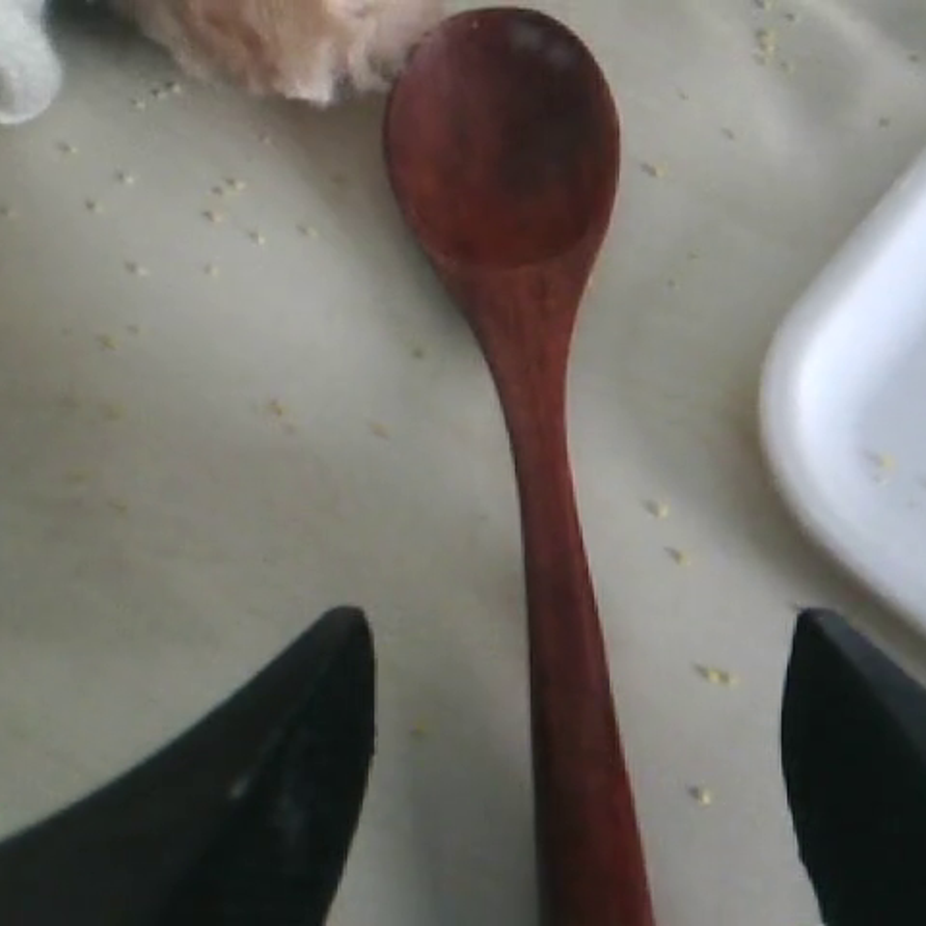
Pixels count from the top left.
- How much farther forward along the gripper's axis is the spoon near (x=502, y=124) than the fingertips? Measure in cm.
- Around 7.3cm.
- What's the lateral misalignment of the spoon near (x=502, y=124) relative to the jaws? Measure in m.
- Left by 0.014m.
